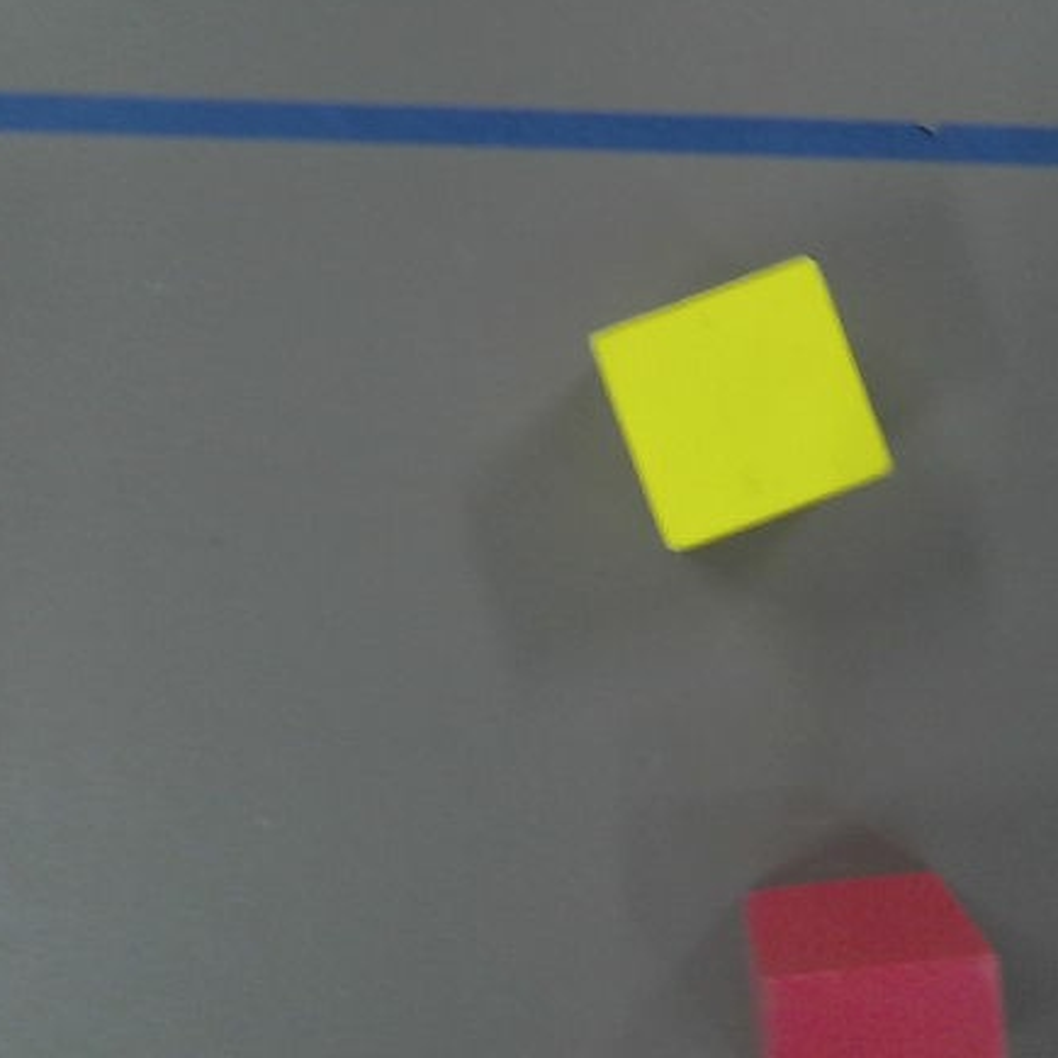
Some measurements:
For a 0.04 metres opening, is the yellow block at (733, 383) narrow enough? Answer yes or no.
No.
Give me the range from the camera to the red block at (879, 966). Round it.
~24 centimetres.
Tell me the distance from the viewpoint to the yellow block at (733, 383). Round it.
~24 centimetres.
